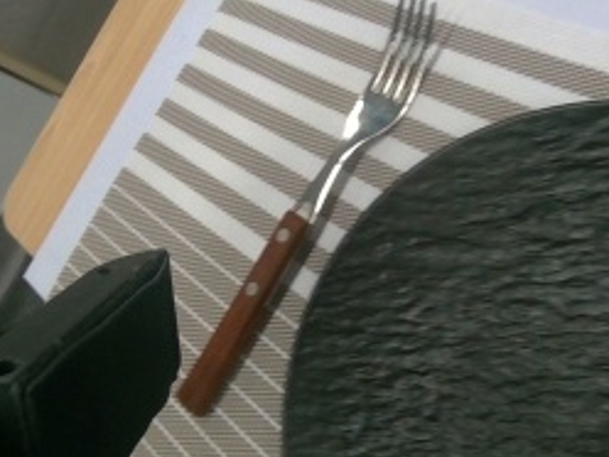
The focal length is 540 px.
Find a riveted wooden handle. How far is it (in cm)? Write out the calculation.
Pixel: (214, 367)
Opposite edges: (190, 408), (303, 218)
Span in pixels = √((303 - 190)² + (408 - 218)²) = 221 px
Real span ≈ 9.6 cm
Distance from the camera = focal length × real span / span in pixels = 540 × 9.6 / 221 = 23.5 cm
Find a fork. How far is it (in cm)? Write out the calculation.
Pixel: (389, 97)
Opposite edges: (200, 414), (432, 3)
Span in pixels = √((432 - 200)² + (414 - 3)²) = 472 px
Real span ≈ 20.9 cm
Distance from the camera = focal length × real span / span in pixels = 540 × 20.9 / 472 = 23.9 cm
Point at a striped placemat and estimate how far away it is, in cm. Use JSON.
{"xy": [236, 143], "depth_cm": 26.7}
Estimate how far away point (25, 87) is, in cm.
116.8
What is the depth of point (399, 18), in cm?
24.5
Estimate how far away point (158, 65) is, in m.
0.307
